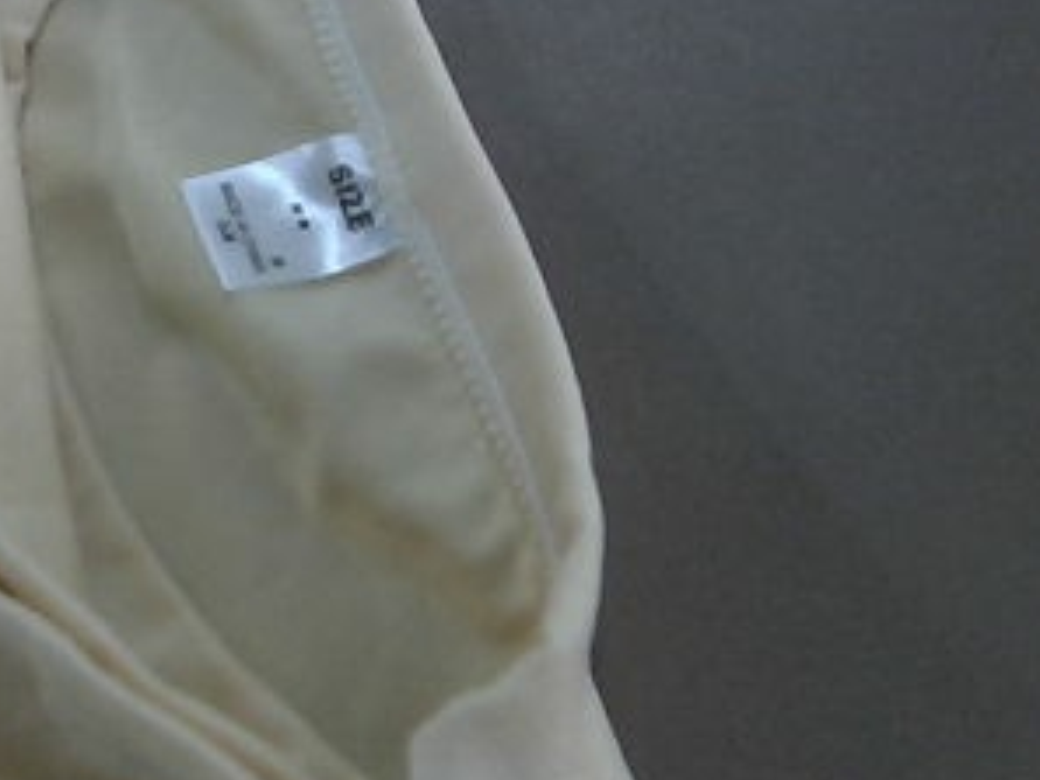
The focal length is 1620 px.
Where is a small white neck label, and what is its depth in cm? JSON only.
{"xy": [295, 215], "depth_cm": 22.1}
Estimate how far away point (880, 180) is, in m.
0.216
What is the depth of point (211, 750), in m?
0.184
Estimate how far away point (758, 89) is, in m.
0.224
